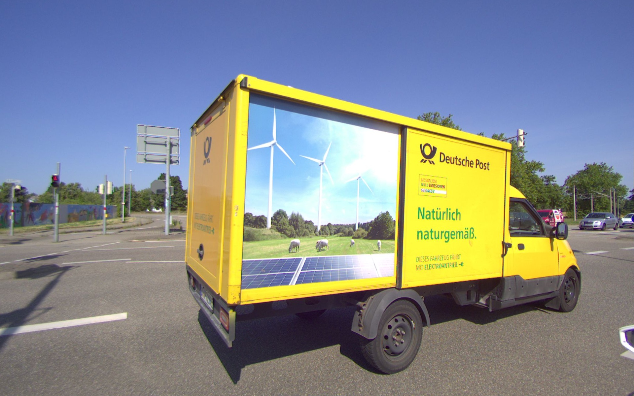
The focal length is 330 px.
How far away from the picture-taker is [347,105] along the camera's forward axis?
8.38 feet

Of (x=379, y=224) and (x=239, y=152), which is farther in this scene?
(x=379, y=224)

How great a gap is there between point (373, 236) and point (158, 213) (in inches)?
64.6

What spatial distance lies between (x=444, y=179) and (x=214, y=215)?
7.36ft

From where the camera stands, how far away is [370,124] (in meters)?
2.70

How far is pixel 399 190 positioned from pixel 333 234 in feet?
2.52

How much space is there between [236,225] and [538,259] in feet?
13.4

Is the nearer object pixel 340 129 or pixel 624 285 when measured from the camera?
pixel 340 129

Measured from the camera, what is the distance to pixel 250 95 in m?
2.23

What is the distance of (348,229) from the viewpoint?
2.61 metres

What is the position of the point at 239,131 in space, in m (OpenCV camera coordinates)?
(-0.54, -0.45, 2.18)

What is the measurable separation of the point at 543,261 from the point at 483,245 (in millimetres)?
1365

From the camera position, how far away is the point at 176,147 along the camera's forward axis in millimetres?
1997

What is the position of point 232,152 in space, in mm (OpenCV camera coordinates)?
(-583, -305, 2172)

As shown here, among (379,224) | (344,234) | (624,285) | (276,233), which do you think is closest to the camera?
(276,233)

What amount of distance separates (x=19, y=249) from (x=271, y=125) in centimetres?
1267

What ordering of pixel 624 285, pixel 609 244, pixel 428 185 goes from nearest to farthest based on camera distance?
1. pixel 428 185
2. pixel 624 285
3. pixel 609 244

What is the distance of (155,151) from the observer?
193cm

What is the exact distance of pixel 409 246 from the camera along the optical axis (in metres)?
2.95

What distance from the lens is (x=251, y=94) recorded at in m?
2.23

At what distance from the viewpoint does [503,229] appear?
15.2 feet

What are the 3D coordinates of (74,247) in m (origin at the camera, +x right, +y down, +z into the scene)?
(-8.63, 1.59, 11.45)

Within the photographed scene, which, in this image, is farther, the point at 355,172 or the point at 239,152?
the point at 355,172
